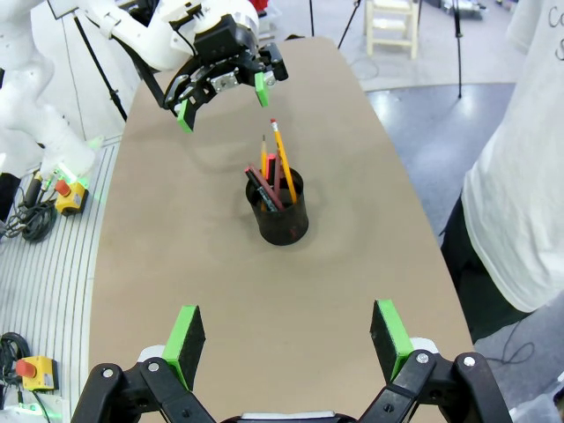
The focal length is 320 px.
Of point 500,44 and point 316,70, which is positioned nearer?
point 316,70

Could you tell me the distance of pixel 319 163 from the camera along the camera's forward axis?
58.5cm

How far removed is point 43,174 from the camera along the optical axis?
0.805 m

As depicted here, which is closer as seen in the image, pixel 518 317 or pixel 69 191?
pixel 518 317

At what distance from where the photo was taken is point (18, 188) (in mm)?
902

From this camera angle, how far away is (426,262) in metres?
0.453

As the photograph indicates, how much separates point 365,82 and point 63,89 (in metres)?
1.976

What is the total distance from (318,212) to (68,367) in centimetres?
64.8

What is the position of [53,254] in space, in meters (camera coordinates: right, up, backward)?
(-0.639, -0.096, -0.728)

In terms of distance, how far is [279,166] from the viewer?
18.00 inches

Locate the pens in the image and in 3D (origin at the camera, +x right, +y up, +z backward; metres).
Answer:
[271, 170], at (-0.015, 0.071, -0.458)

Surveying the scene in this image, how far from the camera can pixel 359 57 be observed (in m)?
2.368

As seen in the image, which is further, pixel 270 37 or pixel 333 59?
pixel 270 37

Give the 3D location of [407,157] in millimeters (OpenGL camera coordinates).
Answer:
(736, 368, -1759)

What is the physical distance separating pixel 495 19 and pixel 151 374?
4.600 meters

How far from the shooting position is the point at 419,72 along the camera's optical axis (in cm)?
219.6

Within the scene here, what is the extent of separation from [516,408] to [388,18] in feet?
10.263

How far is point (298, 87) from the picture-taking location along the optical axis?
722 millimetres
